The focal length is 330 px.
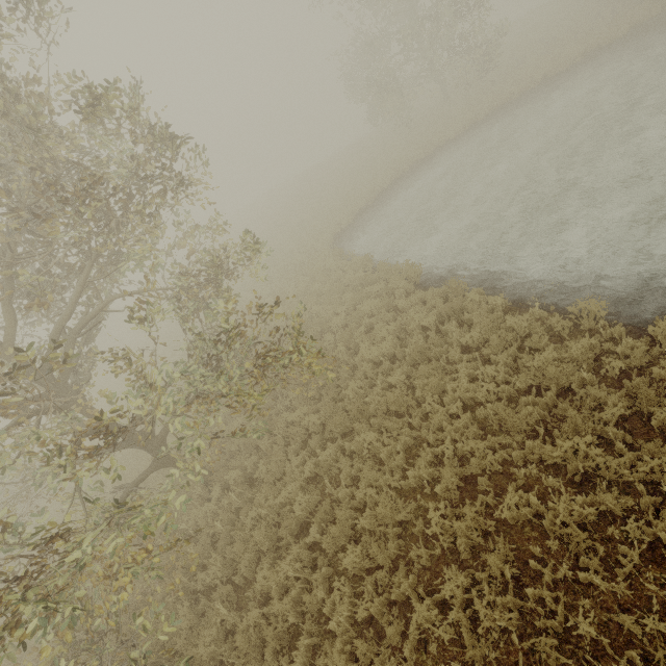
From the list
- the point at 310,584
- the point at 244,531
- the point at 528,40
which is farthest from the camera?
the point at 528,40

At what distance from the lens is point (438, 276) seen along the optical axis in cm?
1164

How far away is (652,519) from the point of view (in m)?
4.51

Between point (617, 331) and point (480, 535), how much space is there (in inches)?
188

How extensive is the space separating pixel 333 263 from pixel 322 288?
1.64 meters

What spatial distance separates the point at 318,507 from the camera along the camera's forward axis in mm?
7691

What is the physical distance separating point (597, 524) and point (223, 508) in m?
7.84

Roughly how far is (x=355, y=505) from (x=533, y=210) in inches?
442

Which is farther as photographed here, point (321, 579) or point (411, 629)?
point (321, 579)

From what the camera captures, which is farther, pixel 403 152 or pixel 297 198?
pixel 297 198

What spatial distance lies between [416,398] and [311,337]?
313 centimetres

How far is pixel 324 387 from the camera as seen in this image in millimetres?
10234

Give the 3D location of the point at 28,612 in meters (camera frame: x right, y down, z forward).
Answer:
(-3.59, 3.30, 3.93)

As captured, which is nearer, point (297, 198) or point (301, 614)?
point (301, 614)

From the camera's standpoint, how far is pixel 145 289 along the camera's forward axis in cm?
637

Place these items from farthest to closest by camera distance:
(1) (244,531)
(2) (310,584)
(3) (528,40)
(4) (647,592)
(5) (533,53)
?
(3) (528,40) > (5) (533,53) > (1) (244,531) > (2) (310,584) > (4) (647,592)

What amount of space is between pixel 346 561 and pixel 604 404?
542cm

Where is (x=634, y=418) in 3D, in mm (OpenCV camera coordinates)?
(5061, 1442, 5594)

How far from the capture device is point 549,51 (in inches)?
841

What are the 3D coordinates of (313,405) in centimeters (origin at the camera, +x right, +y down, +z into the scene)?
(-58, 218, 1002)

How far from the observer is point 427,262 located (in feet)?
41.9

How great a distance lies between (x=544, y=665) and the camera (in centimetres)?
429

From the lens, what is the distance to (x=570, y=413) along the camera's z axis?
241 inches
